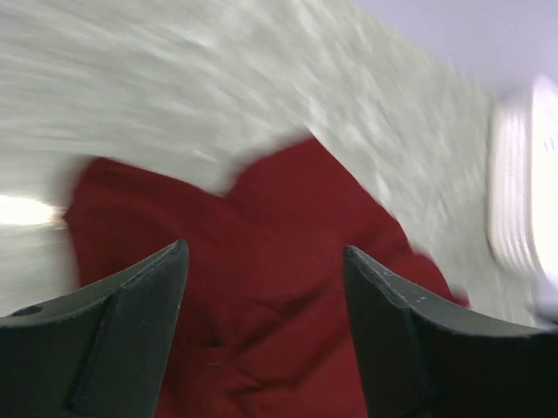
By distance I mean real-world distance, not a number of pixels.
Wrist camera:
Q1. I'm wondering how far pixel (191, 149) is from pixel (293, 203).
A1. Around 12.3 centimetres

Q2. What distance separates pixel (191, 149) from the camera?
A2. Around 32.7 centimetres

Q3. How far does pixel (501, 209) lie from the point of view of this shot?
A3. Around 60.7 centimetres

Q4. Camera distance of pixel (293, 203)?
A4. Around 37.8 centimetres

